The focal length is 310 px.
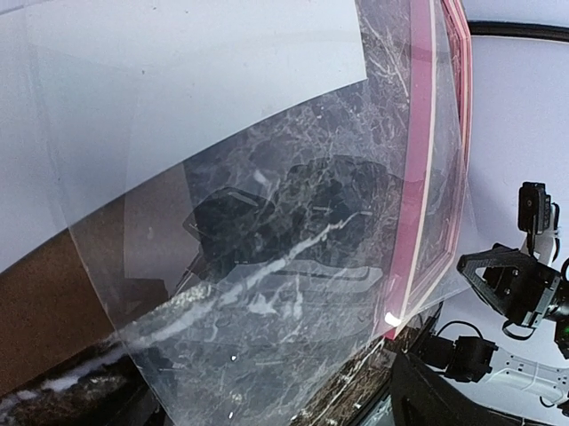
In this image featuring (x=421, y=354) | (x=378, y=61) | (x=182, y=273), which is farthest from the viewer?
(x=421, y=354)

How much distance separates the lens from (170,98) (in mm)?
76

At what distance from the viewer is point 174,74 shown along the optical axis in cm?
7.5

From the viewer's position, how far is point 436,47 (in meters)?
0.22

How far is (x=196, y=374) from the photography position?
0.11 metres

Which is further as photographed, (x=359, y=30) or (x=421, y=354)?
(x=421, y=354)

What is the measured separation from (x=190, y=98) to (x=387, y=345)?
34.0 centimetres

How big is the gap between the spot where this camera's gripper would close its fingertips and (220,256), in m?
0.05

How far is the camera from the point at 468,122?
1.563ft

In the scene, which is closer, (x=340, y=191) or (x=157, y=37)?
(x=157, y=37)

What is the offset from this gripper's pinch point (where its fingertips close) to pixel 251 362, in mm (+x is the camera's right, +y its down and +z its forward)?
(-14, 15, 38)

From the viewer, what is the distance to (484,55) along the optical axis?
0.59 meters

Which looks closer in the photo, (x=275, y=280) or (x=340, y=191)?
(x=275, y=280)

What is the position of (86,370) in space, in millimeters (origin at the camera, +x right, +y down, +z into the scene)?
(-58, 47, 72)

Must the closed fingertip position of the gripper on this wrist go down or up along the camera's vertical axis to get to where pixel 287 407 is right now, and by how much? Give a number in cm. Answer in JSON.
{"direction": "down", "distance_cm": 6.9}

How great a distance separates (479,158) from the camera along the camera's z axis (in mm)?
631

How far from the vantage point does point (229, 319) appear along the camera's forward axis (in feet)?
0.38

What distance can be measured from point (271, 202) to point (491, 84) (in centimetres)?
78.8

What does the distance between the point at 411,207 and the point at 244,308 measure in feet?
0.59

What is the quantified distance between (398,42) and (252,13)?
162 mm

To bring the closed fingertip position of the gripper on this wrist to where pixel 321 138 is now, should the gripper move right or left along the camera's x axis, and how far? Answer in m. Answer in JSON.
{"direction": "right", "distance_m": 0.018}

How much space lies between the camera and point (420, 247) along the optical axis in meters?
0.28

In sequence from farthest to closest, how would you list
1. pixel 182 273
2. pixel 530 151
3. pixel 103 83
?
pixel 530 151 → pixel 182 273 → pixel 103 83

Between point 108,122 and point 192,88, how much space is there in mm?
27

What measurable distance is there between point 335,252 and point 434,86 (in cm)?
17.0

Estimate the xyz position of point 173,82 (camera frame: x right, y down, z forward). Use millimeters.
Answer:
(-28, -36, 76)

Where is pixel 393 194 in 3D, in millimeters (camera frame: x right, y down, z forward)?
(91, -15, 228)
